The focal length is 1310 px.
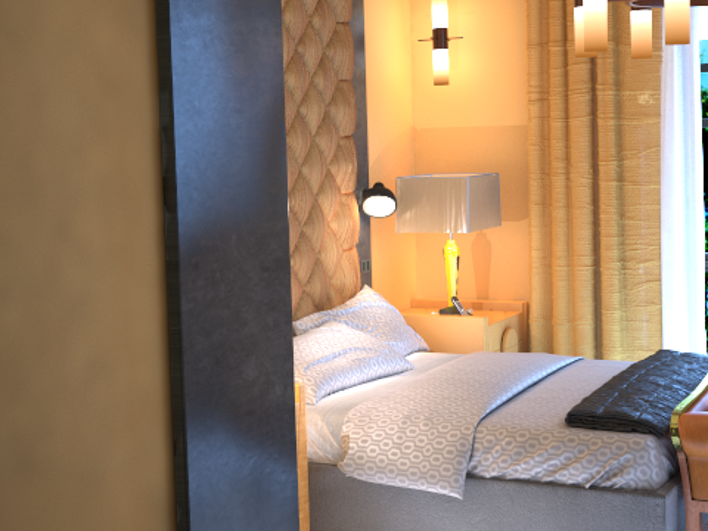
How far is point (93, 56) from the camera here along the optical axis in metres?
3.12

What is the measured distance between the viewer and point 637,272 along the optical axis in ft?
23.0

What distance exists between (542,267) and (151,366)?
4180 millimetres

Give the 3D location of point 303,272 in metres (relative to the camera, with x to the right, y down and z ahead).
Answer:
(-0.25, 0.03, 6.36)

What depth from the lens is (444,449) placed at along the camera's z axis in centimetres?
505

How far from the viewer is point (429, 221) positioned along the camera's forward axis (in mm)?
6937

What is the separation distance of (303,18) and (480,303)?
2.10 m

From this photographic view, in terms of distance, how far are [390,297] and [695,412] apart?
2.87 m

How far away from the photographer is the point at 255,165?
372 cm

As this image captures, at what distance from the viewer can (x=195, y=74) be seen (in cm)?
344

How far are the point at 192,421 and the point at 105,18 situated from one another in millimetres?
1067

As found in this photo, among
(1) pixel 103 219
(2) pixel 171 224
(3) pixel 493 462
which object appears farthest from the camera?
(3) pixel 493 462

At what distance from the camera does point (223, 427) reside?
3598mm

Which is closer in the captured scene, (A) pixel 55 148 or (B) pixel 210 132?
(A) pixel 55 148

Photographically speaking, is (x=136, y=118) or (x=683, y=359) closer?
(x=136, y=118)

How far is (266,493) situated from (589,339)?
365 cm

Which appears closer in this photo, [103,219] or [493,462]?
[103,219]

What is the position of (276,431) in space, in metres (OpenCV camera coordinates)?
(-0.23, 0.49, 3.86)

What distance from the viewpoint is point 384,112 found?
735cm

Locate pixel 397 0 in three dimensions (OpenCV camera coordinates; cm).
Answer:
(25, -152, 748)

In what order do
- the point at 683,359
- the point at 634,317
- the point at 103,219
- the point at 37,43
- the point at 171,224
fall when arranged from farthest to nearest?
the point at 634,317 > the point at 683,359 > the point at 171,224 > the point at 103,219 > the point at 37,43

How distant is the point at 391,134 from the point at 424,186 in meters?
0.61

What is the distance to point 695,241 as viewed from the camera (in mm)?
6914
